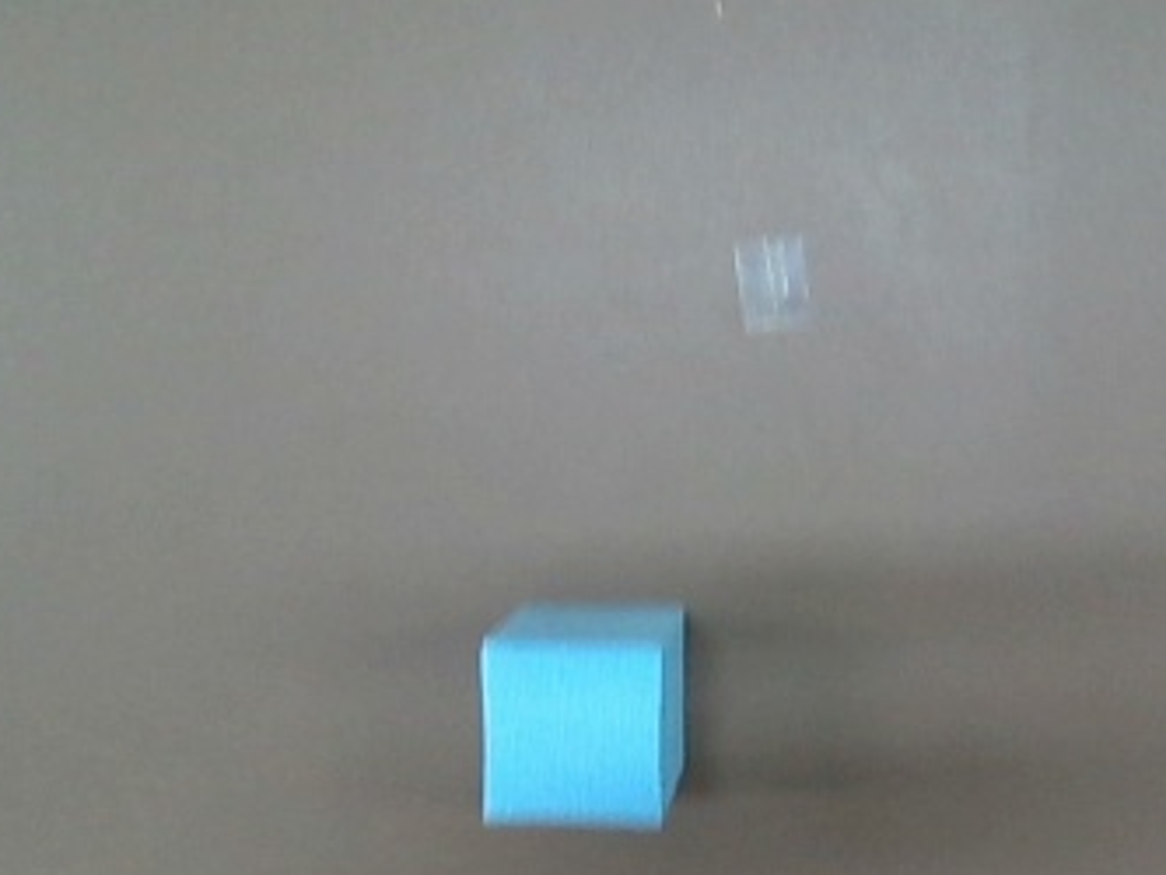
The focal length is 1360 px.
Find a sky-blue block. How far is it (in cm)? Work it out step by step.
Pixel: (579, 677)
Opposite edges: (583, 607), (583, 824)
Size in the image = 824 − 607 = 217 px
True size ≈ 7.7 cm
Depth = focal length × true size ÷ size in the image = 1360 × 7.7 ÷ 217 = 48.3 cm
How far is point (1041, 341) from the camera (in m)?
0.472
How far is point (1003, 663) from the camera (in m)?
0.493
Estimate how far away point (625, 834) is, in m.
0.513
